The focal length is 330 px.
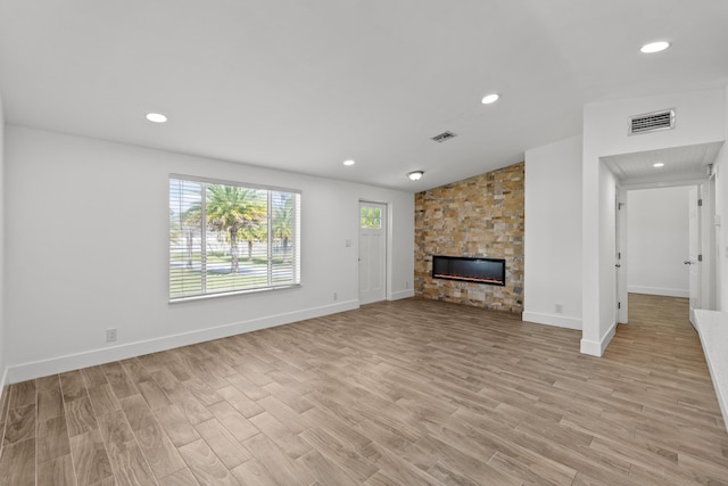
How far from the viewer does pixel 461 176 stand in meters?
6.32

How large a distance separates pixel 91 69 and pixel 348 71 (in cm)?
182

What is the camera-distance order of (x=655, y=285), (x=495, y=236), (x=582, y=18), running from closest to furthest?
(x=582, y=18)
(x=495, y=236)
(x=655, y=285)

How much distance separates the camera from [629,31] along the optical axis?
236cm

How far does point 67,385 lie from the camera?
9.74 feet

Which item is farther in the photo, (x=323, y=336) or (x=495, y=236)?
(x=495, y=236)

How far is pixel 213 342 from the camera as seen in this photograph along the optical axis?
4215 millimetres

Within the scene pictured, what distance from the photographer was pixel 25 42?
1.99 metres

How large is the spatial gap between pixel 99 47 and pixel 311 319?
4.22m

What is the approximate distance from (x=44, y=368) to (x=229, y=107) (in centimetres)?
304

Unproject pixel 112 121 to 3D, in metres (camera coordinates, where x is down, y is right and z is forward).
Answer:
(-1.13, -2.35, 3.08)

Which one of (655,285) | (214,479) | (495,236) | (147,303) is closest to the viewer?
(214,479)

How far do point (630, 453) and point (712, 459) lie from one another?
0.45m

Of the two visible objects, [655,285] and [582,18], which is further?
[655,285]

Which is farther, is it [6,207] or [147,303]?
[147,303]

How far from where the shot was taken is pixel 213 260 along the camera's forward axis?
4324mm

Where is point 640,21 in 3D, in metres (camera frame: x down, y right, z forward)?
(-1.51, 1.89, 2.25)

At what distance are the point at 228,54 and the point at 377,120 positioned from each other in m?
1.70

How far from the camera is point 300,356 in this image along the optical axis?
145 inches

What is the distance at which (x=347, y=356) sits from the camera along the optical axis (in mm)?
3703

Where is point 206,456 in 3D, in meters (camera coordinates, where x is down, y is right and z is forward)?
(1.30, -0.95, 2.00)

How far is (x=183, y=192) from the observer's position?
4.05 meters

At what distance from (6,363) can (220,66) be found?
10.7 ft
